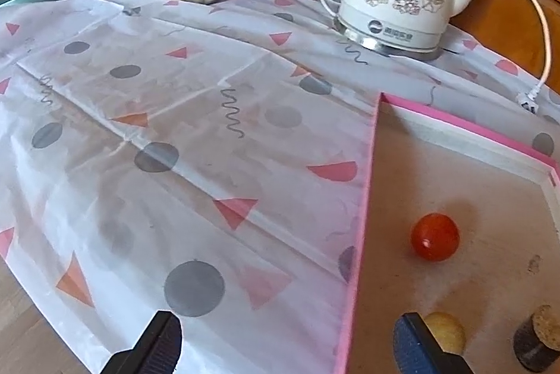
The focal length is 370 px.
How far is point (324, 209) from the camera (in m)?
0.227
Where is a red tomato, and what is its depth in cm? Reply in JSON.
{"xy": [436, 237], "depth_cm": 19.6}
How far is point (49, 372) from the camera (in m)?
0.595
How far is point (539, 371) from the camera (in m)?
0.167
